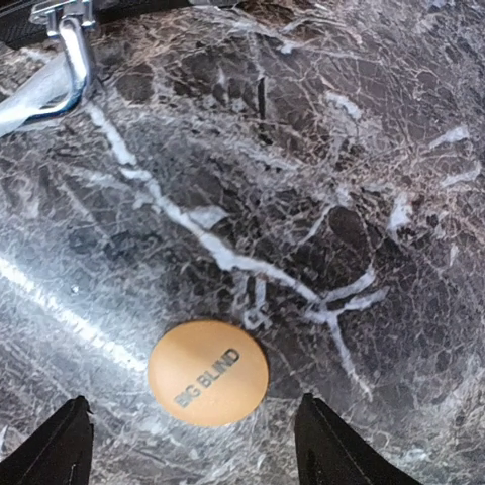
fingers to the orange button forward along the tool axis: 35 mm
the orange button horizontal offset from tool tip: right: 5 mm
